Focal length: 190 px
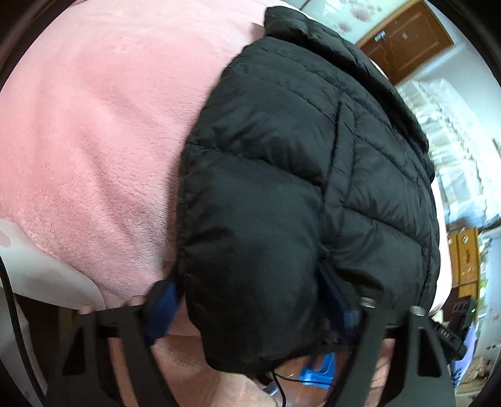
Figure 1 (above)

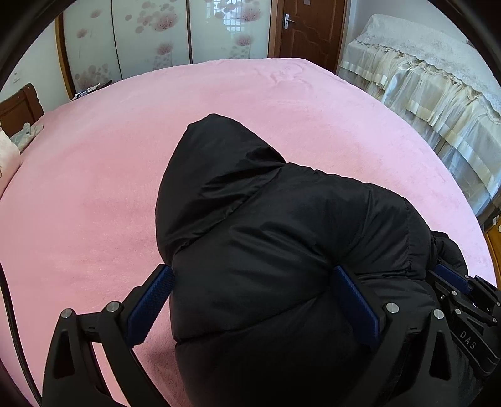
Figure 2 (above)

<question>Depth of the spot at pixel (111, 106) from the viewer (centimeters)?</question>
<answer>I'd estimate 40 centimetres.</answer>
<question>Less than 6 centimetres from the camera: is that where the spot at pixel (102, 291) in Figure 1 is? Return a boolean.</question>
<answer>false</answer>
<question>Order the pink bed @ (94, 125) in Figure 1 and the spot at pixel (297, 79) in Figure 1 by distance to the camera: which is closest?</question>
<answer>Should be the pink bed @ (94, 125) in Figure 1.</answer>
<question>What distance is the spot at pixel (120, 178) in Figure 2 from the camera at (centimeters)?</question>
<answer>19 centimetres from the camera.</answer>
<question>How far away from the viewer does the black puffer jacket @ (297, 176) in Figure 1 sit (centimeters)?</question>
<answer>Close to 11 centimetres.</answer>
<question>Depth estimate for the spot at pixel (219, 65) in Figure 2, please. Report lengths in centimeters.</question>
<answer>About 63 centimetres from the camera.</answer>
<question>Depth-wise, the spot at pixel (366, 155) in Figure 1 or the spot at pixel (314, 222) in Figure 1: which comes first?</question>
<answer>The spot at pixel (314, 222) in Figure 1 sits closer.</answer>
